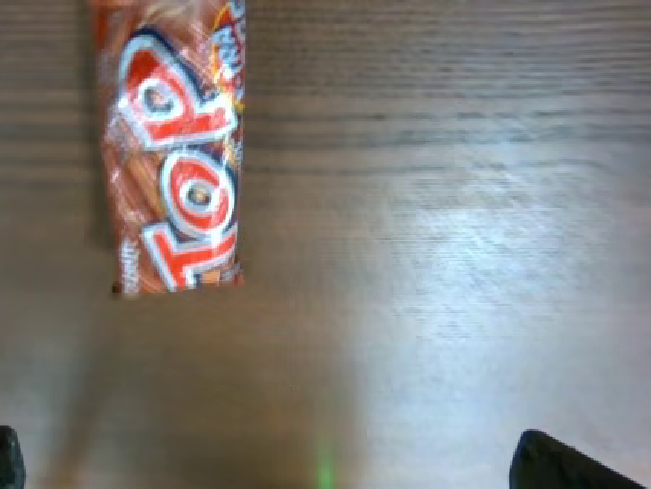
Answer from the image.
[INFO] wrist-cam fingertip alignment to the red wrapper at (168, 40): 24 mm to the left, then 73 mm up.
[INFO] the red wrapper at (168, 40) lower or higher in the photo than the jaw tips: Higher.
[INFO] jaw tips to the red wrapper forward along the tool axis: 64 mm.
